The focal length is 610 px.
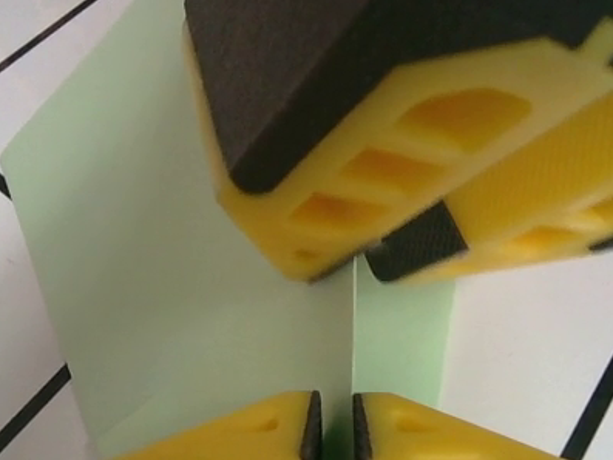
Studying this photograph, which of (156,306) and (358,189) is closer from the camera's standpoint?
(358,189)

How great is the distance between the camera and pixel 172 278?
0.441ft

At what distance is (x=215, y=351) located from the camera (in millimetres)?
122

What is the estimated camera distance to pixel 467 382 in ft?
0.44

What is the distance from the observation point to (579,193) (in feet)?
0.23

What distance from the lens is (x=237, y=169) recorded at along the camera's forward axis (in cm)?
6.2

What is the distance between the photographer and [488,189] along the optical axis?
8.5cm

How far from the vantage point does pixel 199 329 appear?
0.415ft

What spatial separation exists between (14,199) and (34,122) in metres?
0.03

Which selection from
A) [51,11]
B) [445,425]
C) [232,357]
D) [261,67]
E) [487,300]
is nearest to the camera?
[261,67]

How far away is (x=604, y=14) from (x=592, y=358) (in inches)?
4.29

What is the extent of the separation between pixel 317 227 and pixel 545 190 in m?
0.03

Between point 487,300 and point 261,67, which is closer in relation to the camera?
point 261,67

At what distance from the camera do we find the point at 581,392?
0.13 meters

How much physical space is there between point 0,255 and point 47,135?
0.119 feet

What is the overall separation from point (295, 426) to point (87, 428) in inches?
3.04

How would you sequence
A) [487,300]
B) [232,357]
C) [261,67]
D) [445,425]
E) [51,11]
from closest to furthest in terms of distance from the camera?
[261,67], [445,425], [232,357], [487,300], [51,11]

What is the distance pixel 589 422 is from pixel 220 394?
0.251 ft

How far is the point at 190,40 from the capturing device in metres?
0.08

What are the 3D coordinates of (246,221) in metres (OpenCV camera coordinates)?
(-0.007, -0.001, 0.071)

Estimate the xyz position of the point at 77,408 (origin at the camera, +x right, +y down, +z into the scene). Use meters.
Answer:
(-0.051, 0.040, 0.140)

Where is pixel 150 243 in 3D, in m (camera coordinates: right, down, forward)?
(-0.035, 0.003, 0.140)

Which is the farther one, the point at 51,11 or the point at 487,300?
the point at 51,11
